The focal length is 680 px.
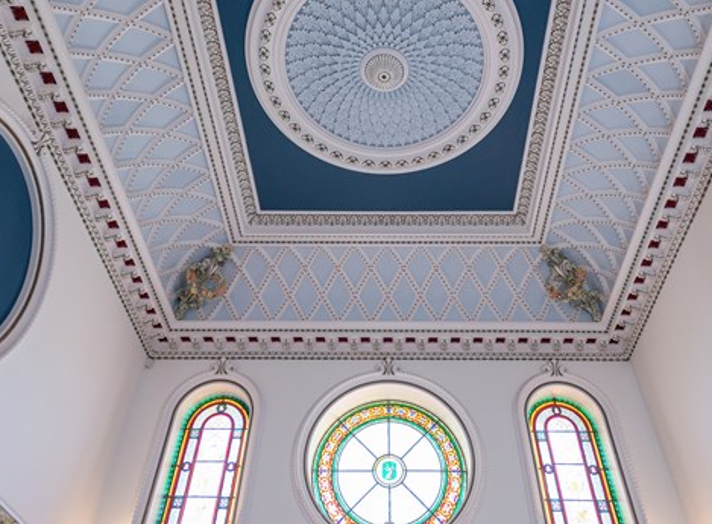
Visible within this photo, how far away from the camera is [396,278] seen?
1190cm

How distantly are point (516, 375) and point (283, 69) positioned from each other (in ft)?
20.4

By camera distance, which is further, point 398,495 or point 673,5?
point 398,495

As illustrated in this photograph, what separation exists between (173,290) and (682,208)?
821 centimetres

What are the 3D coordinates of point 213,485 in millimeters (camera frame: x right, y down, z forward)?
(-2126, 3331, 10544)

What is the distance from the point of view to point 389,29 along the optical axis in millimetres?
9390

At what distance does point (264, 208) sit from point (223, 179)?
109cm

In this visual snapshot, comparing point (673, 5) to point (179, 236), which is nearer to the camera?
point (673, 5)

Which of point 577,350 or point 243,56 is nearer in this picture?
point 243,56

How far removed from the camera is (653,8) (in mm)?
8133

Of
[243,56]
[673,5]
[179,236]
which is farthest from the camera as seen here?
[179,236]

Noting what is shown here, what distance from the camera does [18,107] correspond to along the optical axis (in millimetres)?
8138

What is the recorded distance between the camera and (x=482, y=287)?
11765 mm

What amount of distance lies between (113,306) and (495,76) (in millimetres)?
6718

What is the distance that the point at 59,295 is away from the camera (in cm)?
910

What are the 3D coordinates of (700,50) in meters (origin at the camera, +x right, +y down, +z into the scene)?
(4.23, -2.58, 8.04)

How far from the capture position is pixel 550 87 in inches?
374

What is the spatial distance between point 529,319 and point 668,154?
12.5 ft

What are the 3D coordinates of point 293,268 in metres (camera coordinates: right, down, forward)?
(-1.07, 0.09, 11.94)

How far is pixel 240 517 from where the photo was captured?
32.5ft

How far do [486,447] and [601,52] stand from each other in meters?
6.01

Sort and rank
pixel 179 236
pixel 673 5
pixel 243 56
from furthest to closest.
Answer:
pixel 179 236, pixel 243 56, pixel 673 5

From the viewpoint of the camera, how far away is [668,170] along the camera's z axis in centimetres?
917
